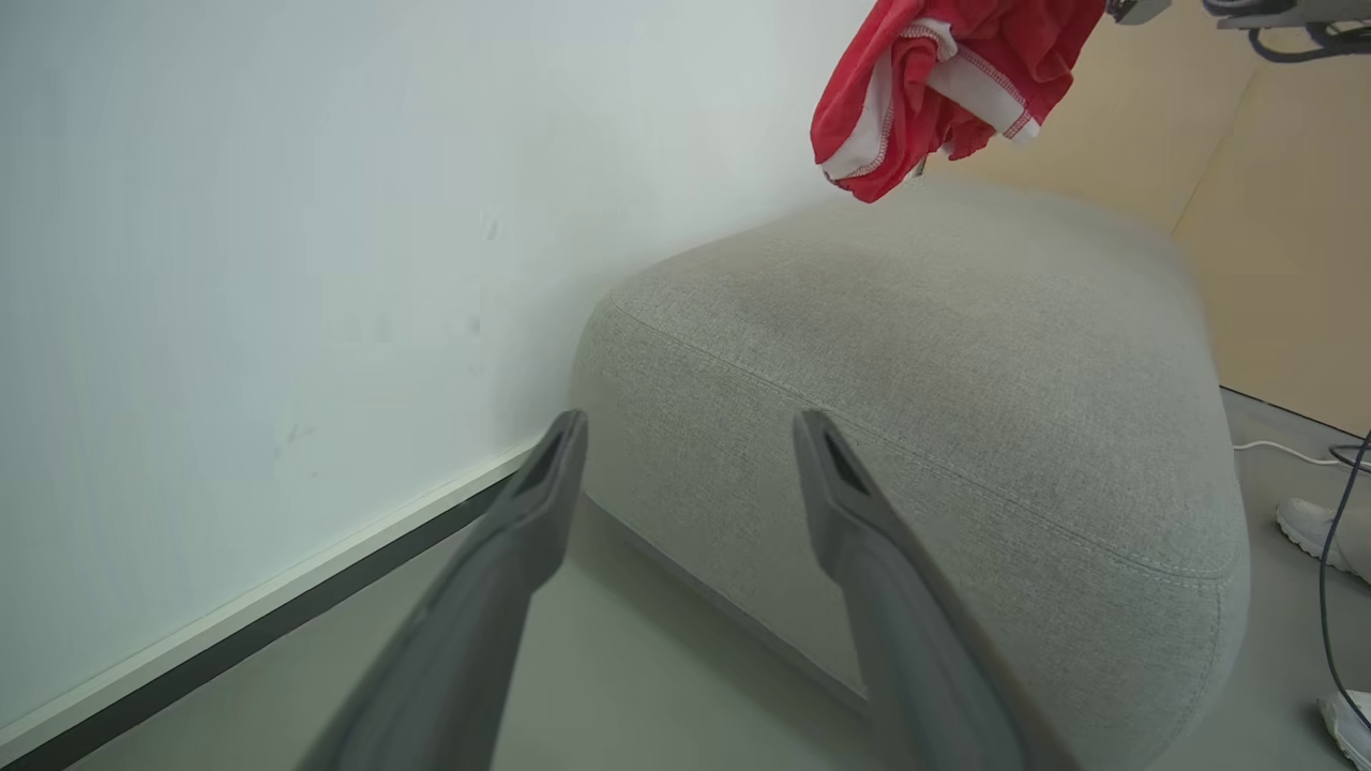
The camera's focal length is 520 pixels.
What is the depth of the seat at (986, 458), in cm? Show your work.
Actual size ≈ 51.4 cm
Opposite edges: (579, 340), (1248, 534)
Size in the image = √((1248 - 579)² + (534 - 340)²) = 697 px
Depth = focal length · actual size / size in the image = 520 · 51.4 / 697 = 38.3 cm
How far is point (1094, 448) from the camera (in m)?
0.333
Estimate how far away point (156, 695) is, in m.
0.409
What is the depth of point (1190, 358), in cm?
46.2
